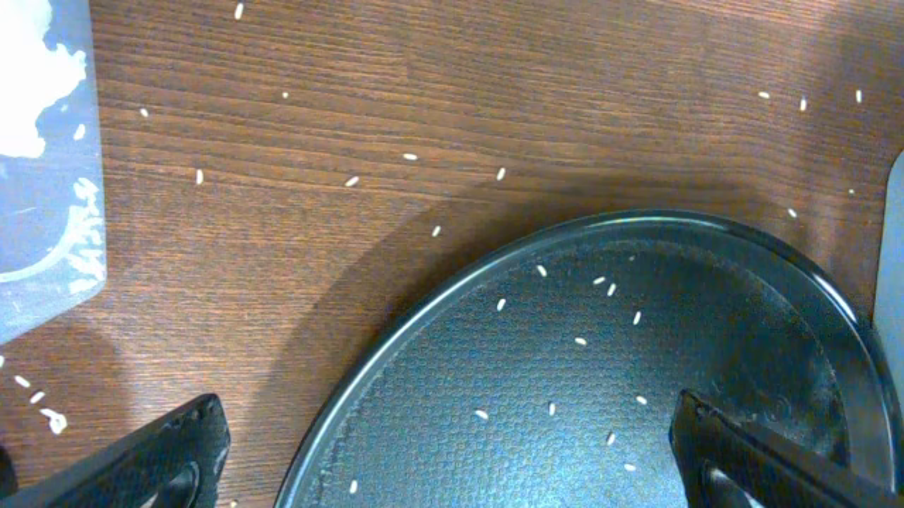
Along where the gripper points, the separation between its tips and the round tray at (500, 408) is 9.7 cm.
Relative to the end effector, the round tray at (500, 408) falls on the right.
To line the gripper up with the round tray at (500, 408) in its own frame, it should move 2.4 cm right and 9.4 cm down.
